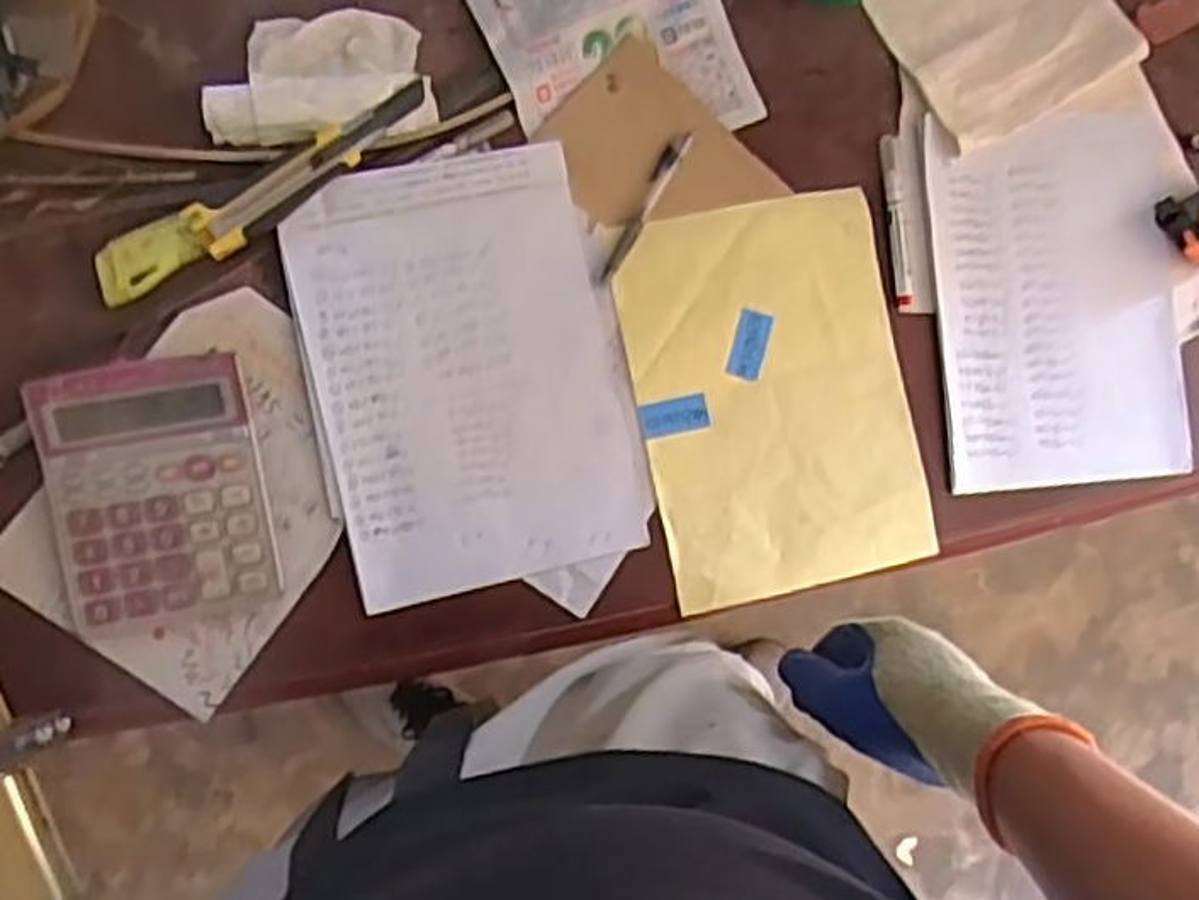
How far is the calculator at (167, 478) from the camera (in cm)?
72.8
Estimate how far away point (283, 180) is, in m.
0.739
